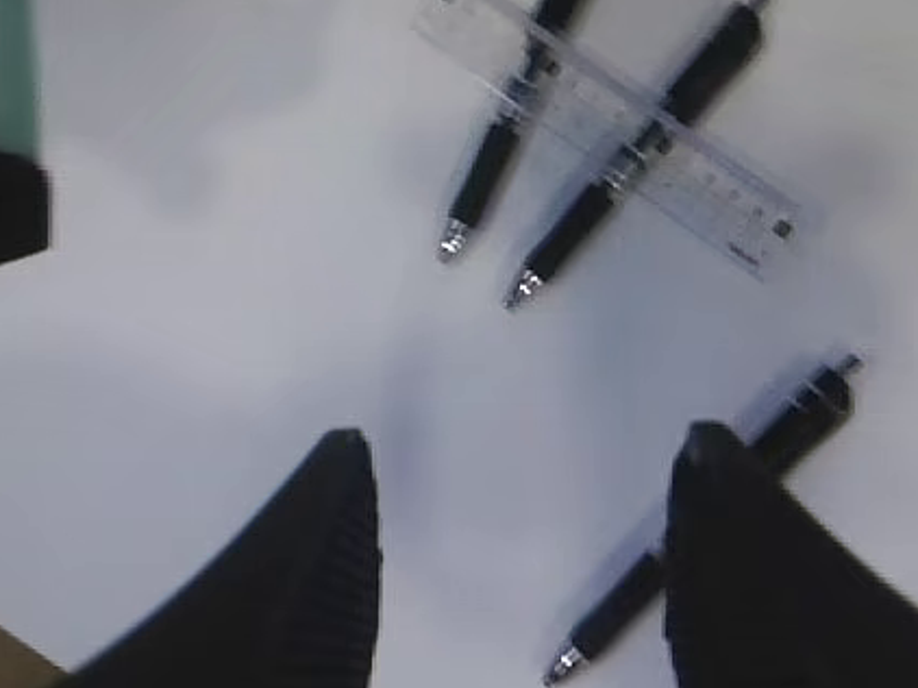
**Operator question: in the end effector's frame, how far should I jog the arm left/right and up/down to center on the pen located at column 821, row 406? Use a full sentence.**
You'd move 4.1 in right and 4.8 in down.

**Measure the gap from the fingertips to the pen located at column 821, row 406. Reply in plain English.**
Distance from the fingertips to the pen located at column 821, row 406: 9.9 in.

